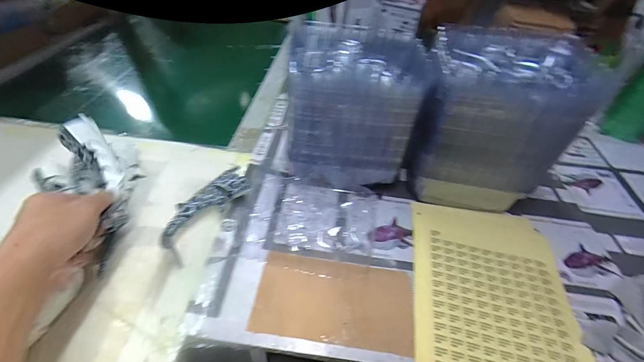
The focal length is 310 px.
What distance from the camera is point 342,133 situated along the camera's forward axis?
1.503 ft

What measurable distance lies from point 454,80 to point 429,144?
0.337 ft

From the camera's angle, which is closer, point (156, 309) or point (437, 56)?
point (156, 309)

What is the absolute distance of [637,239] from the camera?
1.722ft

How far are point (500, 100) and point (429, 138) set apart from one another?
0.110 m

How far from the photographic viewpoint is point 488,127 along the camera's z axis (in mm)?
421

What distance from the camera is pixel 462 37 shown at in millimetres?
496

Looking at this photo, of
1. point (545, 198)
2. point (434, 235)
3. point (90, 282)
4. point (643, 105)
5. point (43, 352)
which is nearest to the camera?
point (43, 352)

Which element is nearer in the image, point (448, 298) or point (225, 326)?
point (225, 326)

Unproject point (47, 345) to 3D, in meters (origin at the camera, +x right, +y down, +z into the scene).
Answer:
(-0.301, 0.180, 0.336)

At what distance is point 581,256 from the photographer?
0.496 m

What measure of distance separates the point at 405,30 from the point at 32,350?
1153 mm

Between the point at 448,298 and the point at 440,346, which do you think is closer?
the point at 440,346

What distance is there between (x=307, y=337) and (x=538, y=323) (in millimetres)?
306

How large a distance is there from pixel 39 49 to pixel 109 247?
794mm

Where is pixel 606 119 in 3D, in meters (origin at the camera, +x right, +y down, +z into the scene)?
(0.745, -0.161, 0.804)

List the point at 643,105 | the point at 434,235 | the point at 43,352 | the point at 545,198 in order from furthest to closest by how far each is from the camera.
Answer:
the point at 643,105 → the point at 545,198 → the point at 434,235 → the point at 43,352

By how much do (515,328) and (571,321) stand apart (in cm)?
8.7

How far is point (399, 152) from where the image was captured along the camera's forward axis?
48.5cm

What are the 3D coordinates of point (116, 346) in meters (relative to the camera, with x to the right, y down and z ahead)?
(-0.231, 0.186, 0.344)

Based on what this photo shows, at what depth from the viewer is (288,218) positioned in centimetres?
49.7

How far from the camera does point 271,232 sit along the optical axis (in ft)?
1.537

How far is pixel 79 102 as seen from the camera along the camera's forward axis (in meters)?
0.710
